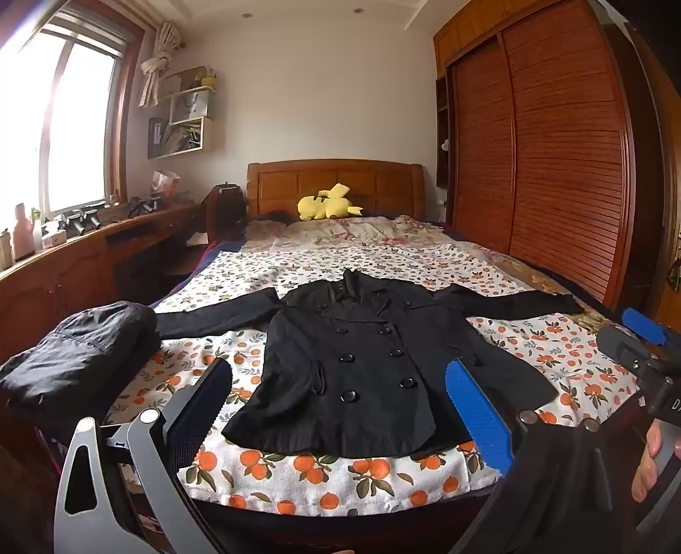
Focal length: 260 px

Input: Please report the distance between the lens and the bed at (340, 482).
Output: Close to 9.3 in.
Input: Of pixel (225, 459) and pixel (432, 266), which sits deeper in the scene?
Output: Farther: pixel (432, 266)
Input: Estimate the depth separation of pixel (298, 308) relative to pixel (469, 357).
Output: My estimate is 8.5 in.
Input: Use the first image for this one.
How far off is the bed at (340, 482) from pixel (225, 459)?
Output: I get 5.6 in.
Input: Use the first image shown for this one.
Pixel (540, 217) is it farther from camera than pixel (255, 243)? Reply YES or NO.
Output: NO
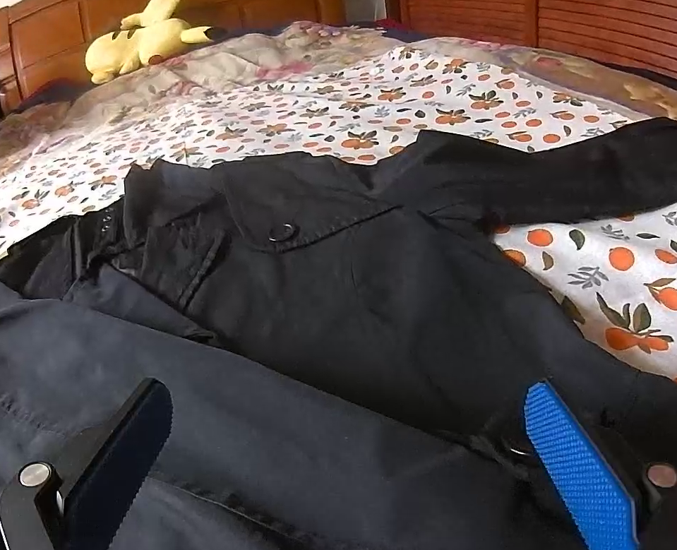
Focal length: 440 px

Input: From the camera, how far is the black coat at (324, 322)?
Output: Its depth is about 10.3 in.
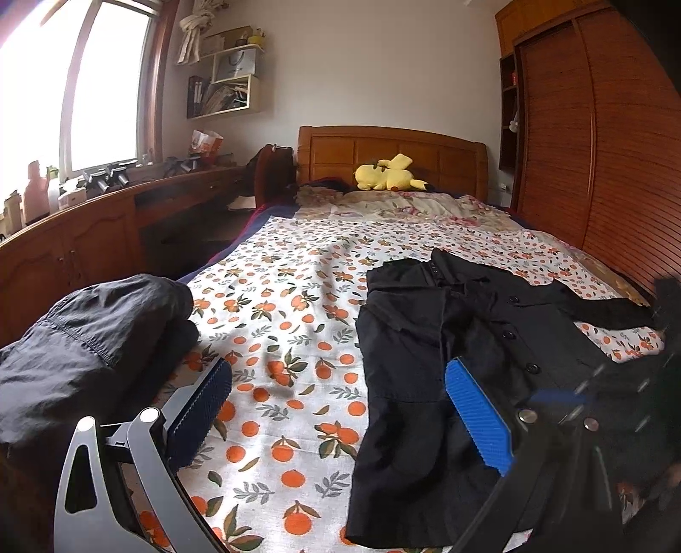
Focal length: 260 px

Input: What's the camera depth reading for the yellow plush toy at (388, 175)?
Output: About 64.9 in.
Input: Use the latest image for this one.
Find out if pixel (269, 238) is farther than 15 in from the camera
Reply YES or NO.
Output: YES
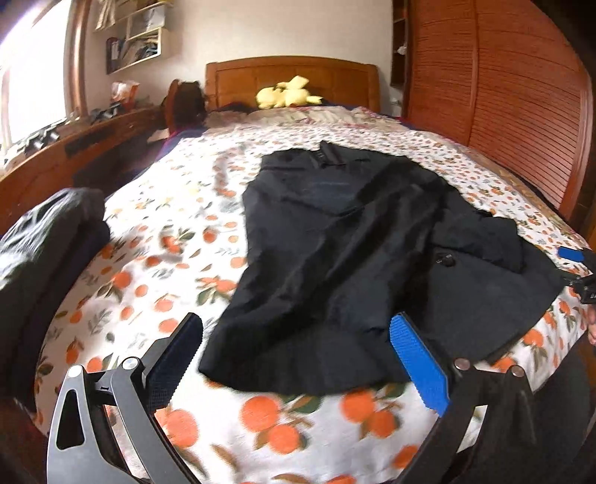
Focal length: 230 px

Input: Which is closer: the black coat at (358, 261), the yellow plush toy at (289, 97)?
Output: The black coat is the nearer one.
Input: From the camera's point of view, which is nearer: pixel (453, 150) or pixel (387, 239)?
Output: The nearer one is pixel (387, 239).
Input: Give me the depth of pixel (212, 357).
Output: About 5.2 in.
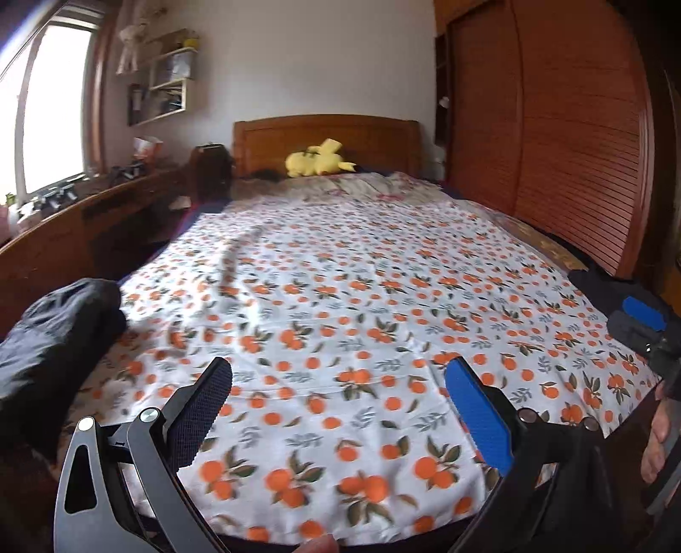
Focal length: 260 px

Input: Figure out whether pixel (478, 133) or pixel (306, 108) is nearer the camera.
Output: Looks like pixel (478, 133).
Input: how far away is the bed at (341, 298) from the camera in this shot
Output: It's about 20.3 in away.
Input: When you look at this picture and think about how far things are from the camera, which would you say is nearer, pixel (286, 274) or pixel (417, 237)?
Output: I'd say pixel (286, 274).
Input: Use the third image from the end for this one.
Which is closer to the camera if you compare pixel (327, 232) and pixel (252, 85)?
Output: pixel (327, 232)
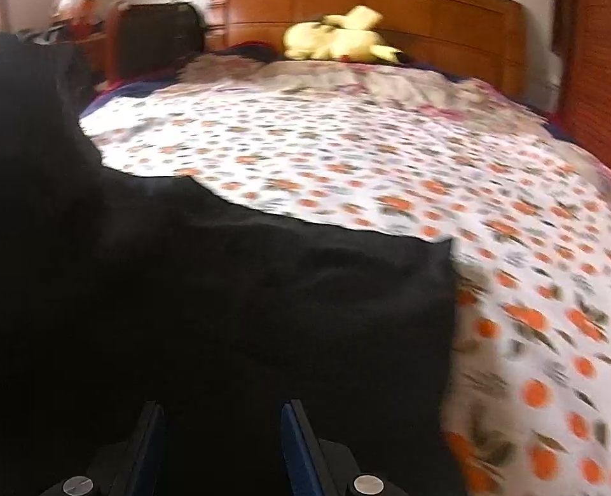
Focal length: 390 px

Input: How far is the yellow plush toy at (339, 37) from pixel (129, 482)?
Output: Looks like 67.8 in.
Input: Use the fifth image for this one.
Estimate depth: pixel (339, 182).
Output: Roughly 62.7 in from the viewpoint.
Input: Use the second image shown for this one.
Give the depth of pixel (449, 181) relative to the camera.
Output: The depth is 13.3 in.
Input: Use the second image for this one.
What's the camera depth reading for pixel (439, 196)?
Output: Pixel (439, 196) sits about 13.0 in away.
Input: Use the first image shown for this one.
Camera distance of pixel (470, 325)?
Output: Its depth is about 22.7 in.
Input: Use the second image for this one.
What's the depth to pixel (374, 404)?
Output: 8.0 in, roughly.
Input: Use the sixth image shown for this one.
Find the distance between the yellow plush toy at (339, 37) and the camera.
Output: Estimated at 58.6 in.
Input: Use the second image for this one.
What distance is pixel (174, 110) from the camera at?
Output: Estimated at 34.7 in.
